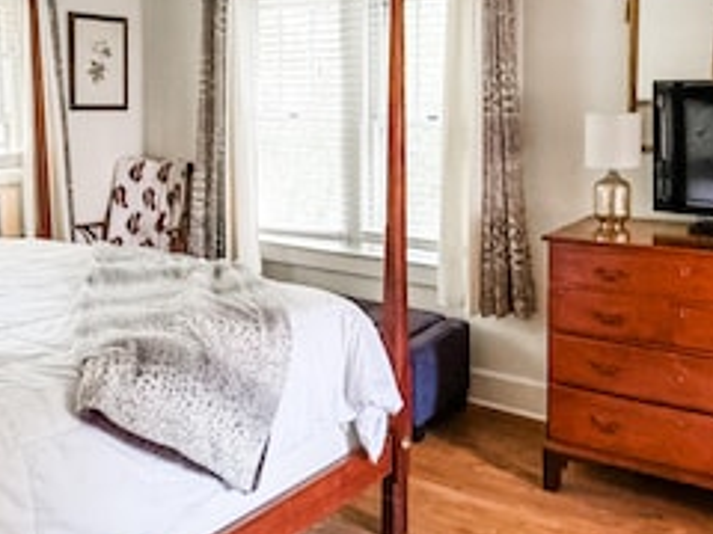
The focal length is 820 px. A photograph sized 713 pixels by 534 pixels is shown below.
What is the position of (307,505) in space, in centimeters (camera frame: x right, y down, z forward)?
(-14, 69, 252)

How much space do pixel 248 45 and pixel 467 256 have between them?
1747 mm

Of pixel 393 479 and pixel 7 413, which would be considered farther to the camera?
pixel 393 479

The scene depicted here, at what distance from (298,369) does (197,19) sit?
3062 millimetres

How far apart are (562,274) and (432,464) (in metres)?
0.98

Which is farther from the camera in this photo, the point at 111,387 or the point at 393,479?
the point at 393,479

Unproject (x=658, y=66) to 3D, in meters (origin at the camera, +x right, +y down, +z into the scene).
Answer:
(1.24, -0.83, 3.28)

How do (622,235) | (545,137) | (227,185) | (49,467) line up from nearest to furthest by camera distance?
(49,467) → (622,235) → (545,137) → (227,185)

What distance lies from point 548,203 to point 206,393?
214 cm

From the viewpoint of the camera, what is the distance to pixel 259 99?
4.61m

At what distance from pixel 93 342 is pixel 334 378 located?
0.75m

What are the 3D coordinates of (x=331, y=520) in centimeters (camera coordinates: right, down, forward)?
(-9, 88, 303)

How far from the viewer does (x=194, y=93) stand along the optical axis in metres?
4.89

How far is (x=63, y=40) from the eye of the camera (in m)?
4.59

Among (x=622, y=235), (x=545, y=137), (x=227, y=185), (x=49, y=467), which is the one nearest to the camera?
(x=49, y=467)

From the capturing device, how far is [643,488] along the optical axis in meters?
3.25

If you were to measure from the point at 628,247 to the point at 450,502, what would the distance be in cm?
115

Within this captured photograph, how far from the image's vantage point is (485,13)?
3.53m

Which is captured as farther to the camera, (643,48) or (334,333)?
(643,48)

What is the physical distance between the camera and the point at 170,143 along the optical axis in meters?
5.14

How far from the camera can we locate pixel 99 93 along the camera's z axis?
4853 millimetres

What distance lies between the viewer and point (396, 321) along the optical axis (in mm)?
2757

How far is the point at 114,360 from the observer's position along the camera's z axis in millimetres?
1974
